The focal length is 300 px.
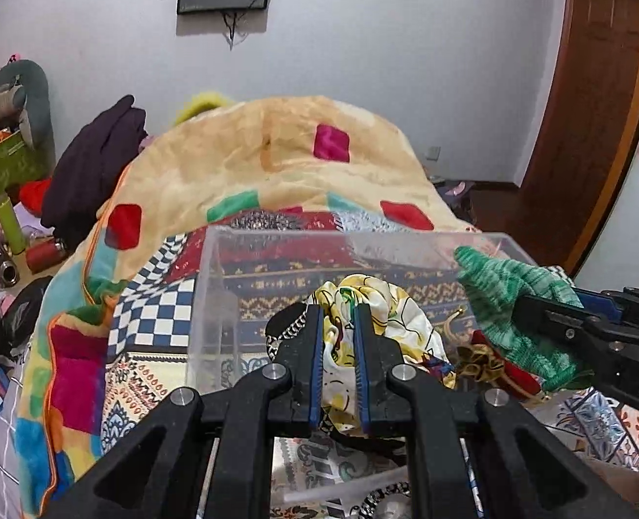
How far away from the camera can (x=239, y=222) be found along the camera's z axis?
36.9cm

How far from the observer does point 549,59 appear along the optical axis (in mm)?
1275

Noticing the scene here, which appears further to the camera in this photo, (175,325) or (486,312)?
(175,325)

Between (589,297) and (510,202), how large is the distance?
7.170 feet

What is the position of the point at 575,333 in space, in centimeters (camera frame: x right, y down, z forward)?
(11.0, 3.5, 9.3)

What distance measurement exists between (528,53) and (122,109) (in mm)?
2232

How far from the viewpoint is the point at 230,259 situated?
8.02 inches

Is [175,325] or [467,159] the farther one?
[467,159]

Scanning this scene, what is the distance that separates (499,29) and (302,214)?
1.845 meters

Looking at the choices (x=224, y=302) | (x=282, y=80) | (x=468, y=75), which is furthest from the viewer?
(x=468, y=75)

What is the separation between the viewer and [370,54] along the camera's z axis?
3.968 ft

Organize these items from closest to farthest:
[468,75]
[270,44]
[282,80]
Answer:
[270,44] < [282,80] < [468,75]

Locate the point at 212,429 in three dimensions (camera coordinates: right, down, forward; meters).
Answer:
(-0.029, 0.046, 0.068)

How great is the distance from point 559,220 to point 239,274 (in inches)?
84.61

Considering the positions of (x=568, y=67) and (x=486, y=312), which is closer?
(x=486, y=312)

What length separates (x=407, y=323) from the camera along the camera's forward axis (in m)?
0.148

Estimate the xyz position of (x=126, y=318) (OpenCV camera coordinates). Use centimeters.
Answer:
(-16.6, 5.2, 21.6)

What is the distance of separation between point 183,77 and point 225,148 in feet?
2.971

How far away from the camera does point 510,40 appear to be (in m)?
1.205

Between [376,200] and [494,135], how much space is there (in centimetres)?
170.9

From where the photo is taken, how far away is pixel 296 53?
3.778 feet

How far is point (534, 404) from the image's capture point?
15.5cm

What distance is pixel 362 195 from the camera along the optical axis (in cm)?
54.7
